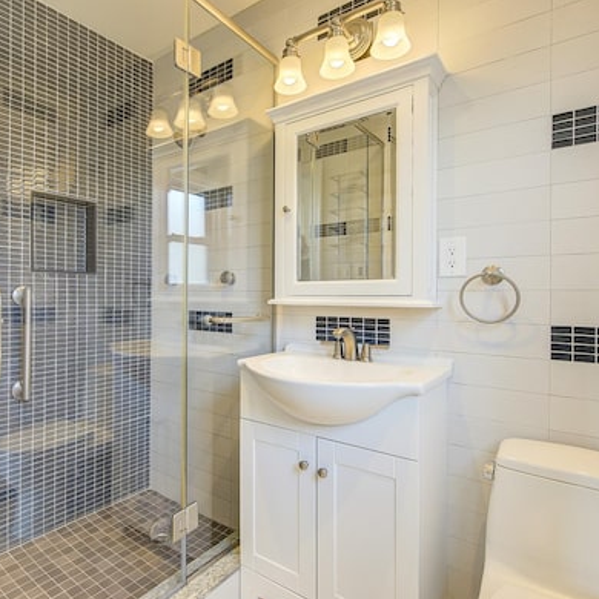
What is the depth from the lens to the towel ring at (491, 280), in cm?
122.2
